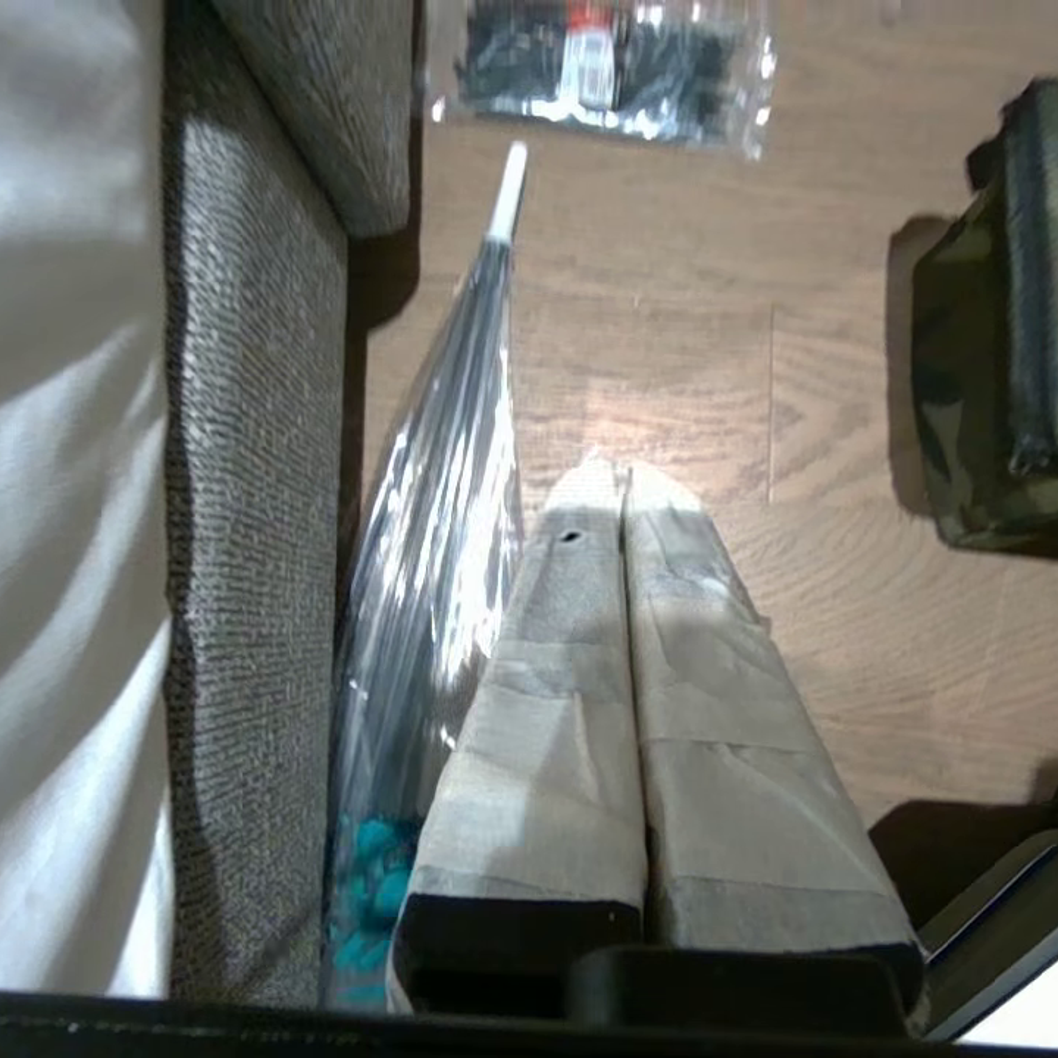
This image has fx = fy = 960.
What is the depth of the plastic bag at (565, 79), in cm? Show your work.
Actual span ≈ 22.8 cm
Opposite edges: (428, 79), (772, 79)
Span in pixels = 772 - 428 = 344 px
Depth = focal length · actual span / span in pixels = 960 · 22.8 / 344 = 63.6 cm
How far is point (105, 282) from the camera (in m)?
0.248
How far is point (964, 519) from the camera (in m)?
0.579
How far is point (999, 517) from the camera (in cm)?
54.1
